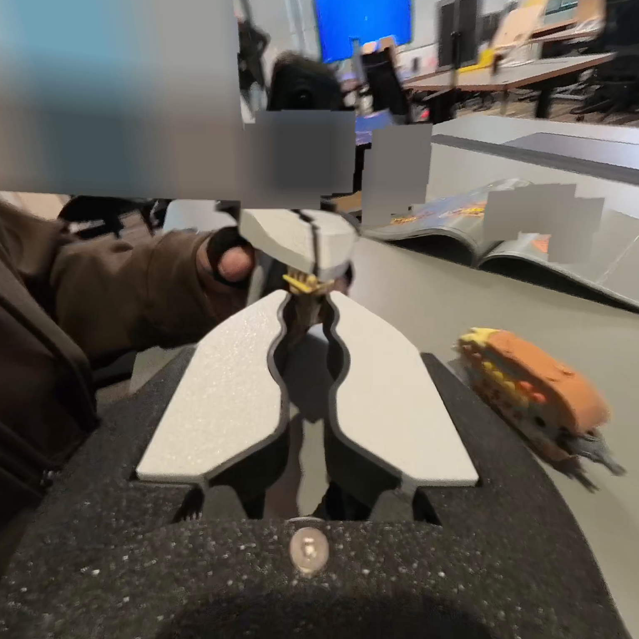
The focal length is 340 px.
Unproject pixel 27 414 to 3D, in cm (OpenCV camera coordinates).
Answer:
(-16.3, 5.3, 18.3)

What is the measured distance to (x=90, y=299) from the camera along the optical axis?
0.298 meters

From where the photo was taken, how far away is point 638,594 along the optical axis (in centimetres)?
13.4

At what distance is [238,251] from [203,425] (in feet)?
0.396

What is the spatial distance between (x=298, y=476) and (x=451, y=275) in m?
0.227

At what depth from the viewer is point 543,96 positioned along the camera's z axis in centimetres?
210.1

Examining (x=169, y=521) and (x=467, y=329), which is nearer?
(x=169, y=521)

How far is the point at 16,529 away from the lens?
154mm

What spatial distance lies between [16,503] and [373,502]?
7.28 inches

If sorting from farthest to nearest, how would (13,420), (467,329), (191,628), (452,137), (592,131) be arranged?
(452,137)
(592,131)
(467,329)
(13,420)
(191,628)

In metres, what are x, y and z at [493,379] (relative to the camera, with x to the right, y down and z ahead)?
(0.099, 0.034, 0.194)

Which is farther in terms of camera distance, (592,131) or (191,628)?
(592,131)

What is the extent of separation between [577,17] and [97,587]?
5900 mm

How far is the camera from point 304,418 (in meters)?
0.223

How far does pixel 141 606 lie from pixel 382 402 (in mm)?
56

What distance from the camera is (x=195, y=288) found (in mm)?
266

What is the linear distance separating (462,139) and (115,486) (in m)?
0.794

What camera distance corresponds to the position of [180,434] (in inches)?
2.77

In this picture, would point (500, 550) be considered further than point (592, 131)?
No

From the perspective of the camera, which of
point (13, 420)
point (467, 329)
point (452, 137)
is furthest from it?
point (452, 137)

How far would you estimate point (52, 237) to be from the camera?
30.5 cm

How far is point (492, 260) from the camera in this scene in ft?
1.066

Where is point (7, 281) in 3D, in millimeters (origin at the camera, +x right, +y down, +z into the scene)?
(-204, -25, 213)
